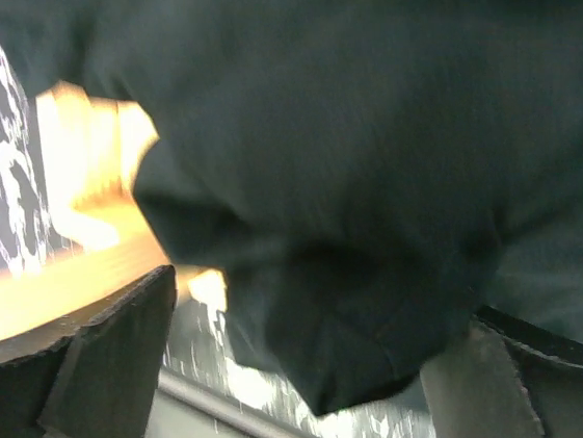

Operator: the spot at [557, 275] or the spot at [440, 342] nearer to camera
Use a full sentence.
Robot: Of the two, the spot at [557, 275] and the spot at [440, 342], the one nearest the camera is the spot at [440, 342].
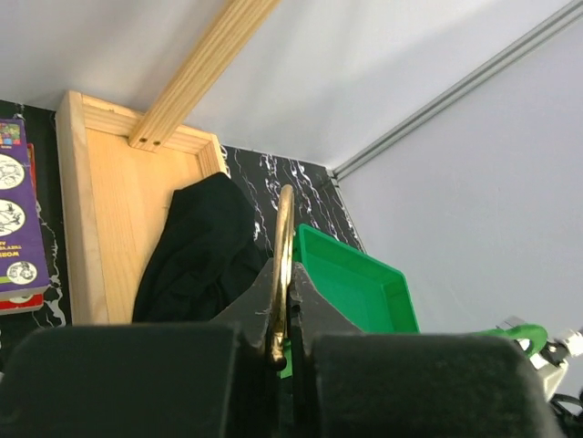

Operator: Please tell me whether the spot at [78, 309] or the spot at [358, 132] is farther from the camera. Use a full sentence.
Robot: Comparing how far the spot at [78, 309] and the spot at [358, 132] are from the camera, the farther is the spot at [358, 132].
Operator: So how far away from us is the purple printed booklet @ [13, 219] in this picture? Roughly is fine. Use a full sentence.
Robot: Looking through the camera, the purple printed booklet @ [13, 219] is about 35 cm away.
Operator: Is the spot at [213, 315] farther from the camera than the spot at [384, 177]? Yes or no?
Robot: no
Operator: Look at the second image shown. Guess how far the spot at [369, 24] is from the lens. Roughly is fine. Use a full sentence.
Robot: Judging by eye, the spot at [369, 24] is 56 cm from the camera.
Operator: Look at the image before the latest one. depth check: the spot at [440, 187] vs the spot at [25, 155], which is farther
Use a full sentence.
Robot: Of the pair the spot at [440, 187] and the spot at [25, 155], the one farther out is the spot at [25, 155].
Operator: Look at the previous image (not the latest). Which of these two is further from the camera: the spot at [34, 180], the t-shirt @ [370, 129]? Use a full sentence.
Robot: Between the spot at [34, 180] and the t-shirt @ [370, 129], the object deeper in the scene is the spot at [34, 180].
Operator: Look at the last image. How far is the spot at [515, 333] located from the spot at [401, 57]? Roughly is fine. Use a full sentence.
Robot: Taking depth into account, the spot at [515, 333] and the spot at [401, 57] are 53 cm apart.
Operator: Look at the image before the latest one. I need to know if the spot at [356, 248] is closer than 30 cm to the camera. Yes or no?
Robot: yes
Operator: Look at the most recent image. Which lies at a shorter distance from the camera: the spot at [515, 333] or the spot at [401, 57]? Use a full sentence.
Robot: Between the spot at [401, 57] and the spot at [515, 333], the nearer to the camera turns out to be the spot at [515, 333].
